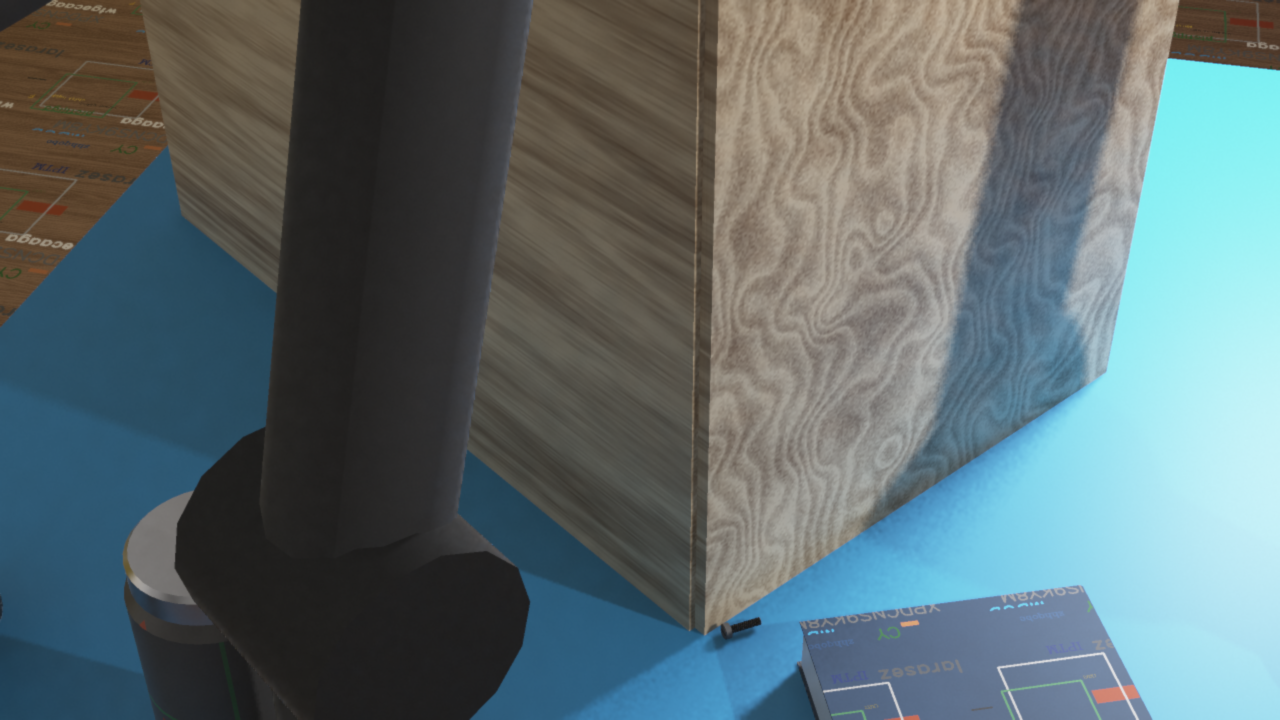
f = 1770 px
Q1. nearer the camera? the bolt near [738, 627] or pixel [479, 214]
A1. pixel [479, 214]

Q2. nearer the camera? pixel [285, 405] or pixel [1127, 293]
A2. pixel [285, 405]

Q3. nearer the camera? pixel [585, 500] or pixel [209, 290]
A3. pixel [585, 500]

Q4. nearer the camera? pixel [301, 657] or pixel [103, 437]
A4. pixel [301, 657]

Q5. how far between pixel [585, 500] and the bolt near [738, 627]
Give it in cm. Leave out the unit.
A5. 9.6

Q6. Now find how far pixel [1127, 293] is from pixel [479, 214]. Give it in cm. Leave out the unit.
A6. 63.3

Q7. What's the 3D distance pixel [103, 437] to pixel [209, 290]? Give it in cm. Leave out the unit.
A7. 13.8

